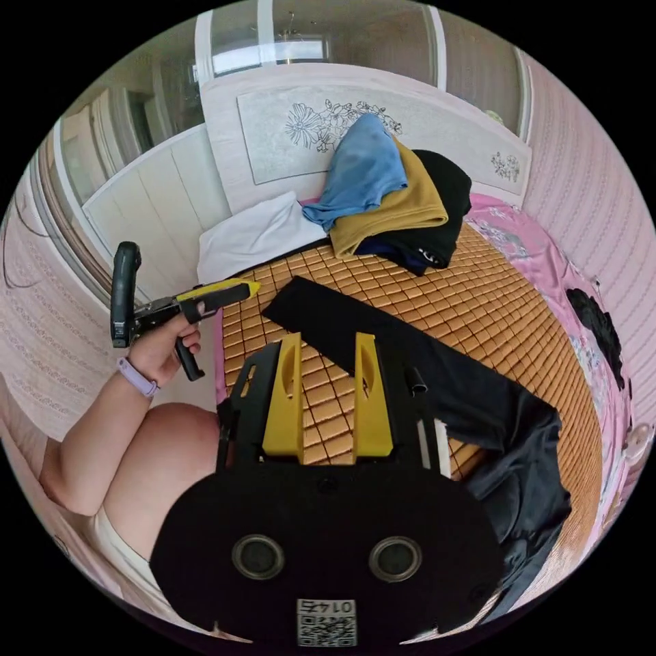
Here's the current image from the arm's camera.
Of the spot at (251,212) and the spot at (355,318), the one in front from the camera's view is the spot at (355,318).
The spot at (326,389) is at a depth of 289 mm.
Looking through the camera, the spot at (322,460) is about 235 mm away.
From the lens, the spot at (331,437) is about 251 mm away.
